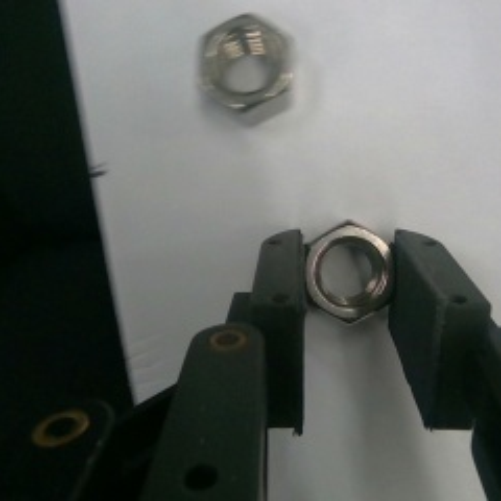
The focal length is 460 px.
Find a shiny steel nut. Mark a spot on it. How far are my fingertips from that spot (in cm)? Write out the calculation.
Where the fingertips would meet: pixel (342, 276), depth: about 11.2 cm
Shiny steel nut: pixel (351, 307), depth: about 8.9 cm
Ahead = object depth - fingertip depth = 8.9 - 11.2 = -2.3 cm
Right of the fingertips: about 0.0 cm
Down from the fingertips: about 0.5 cm
Total distance = sqrt(ahead^2 + right^2 + down^2) = sqrt((-2.3)^2 + 0.0^2 + 0.5^2) = 2.4 cm
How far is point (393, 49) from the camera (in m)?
0.113
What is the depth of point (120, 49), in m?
0.115
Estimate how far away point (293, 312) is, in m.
0.075
